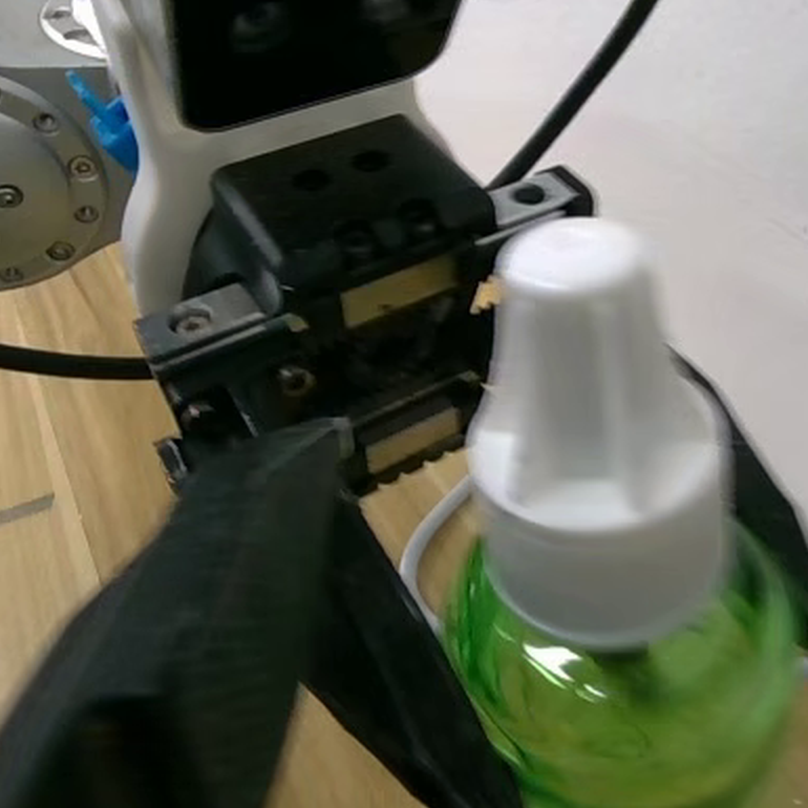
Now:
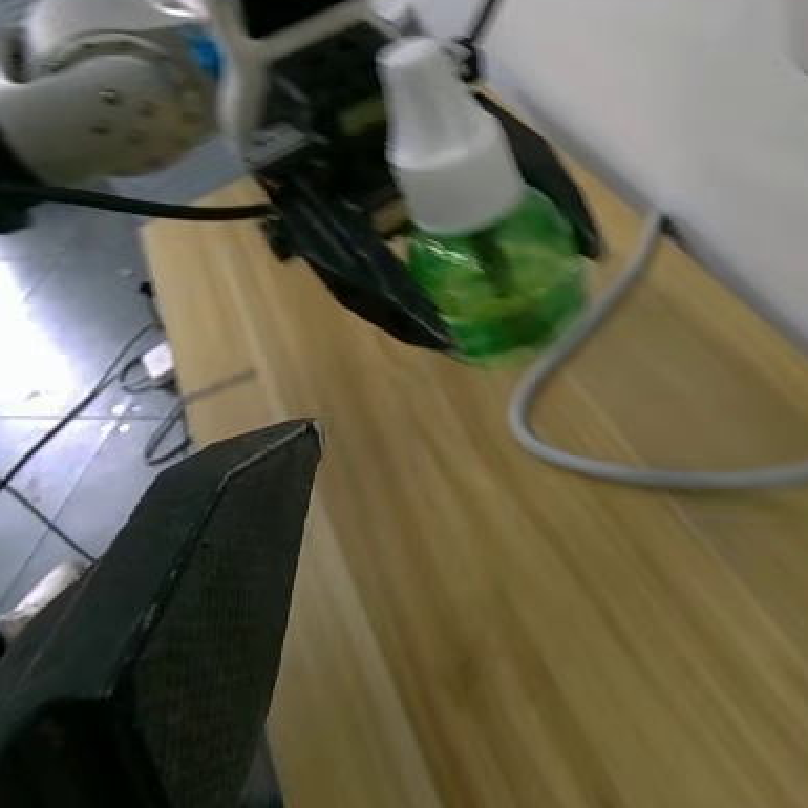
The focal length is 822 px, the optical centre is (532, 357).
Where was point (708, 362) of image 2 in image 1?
hidden
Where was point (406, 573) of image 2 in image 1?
out of view
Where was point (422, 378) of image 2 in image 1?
hidden
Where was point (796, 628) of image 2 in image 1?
out of view
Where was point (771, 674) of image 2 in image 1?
out of view
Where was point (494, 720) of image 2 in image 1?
out of view
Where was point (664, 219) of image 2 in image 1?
hidden
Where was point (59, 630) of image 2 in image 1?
on the gripper
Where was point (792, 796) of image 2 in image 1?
out of view
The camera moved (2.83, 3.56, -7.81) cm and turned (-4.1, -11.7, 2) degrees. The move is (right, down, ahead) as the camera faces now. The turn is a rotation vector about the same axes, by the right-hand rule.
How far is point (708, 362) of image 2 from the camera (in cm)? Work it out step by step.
Match in image 1: hidden, so can't triangulate
Depth by eye ≈ 41.8 cm
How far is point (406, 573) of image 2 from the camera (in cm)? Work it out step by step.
Match in image 1: out of view, so can't triangulate
Depth by eye ≈ 38.0 cm
